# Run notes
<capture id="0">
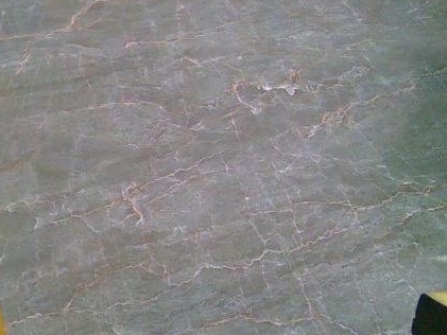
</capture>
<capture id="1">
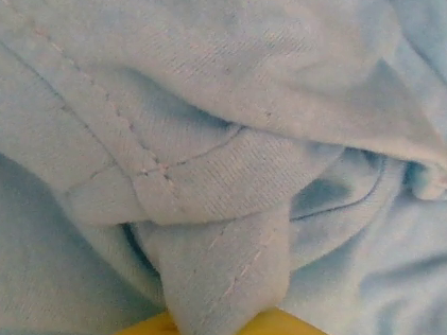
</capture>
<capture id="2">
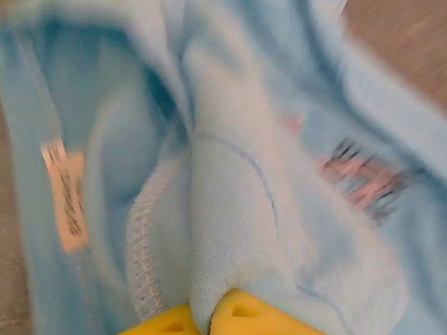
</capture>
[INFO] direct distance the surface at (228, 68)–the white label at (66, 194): 0.101 m
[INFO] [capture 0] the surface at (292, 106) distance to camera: 0.230 m
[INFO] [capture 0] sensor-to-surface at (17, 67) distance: 0.256 m
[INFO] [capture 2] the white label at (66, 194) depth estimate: 0.203 m
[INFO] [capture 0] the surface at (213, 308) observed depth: 0.165 m
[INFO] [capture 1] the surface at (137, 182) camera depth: 0.074 m
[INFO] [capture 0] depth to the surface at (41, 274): 0.174 m
